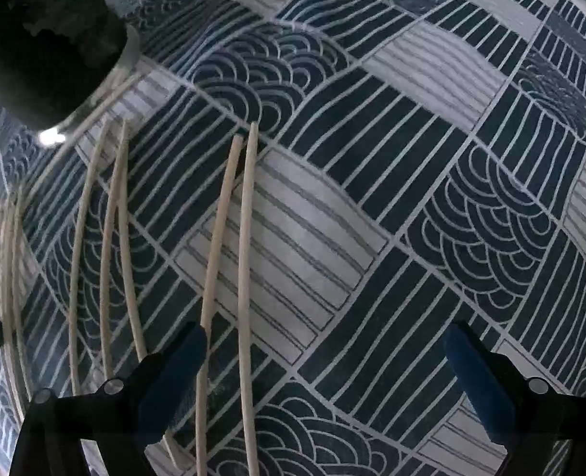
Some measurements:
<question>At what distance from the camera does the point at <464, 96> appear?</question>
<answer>Approximately 13.9 cm.</answer>
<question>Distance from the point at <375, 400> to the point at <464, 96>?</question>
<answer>Approximately 17.1 cm.</answer>
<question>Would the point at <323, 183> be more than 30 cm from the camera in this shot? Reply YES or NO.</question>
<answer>NO.</answer>
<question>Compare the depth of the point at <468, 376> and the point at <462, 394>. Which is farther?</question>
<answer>The point at <462, 394>.</answer>
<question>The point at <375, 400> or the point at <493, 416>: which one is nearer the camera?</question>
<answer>The point at <493, 416>.</answer>
